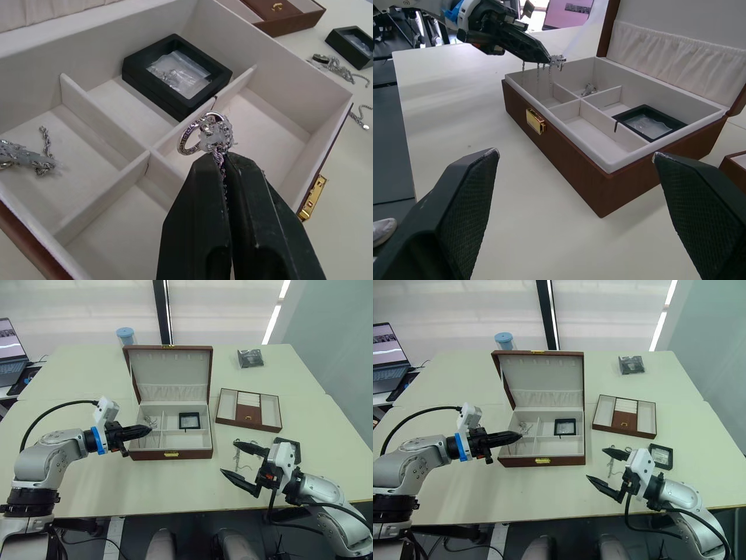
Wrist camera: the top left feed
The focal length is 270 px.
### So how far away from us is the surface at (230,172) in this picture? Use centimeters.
approximately 8.3 centimeters

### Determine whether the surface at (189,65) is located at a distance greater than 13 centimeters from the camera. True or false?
true

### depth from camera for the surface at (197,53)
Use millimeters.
approximately 243 millimeters

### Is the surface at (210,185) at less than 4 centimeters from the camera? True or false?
false

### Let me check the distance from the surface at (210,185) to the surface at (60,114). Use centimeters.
approximately 14.9 centimeters

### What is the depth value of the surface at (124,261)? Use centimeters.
approximately 14.8 centimeters

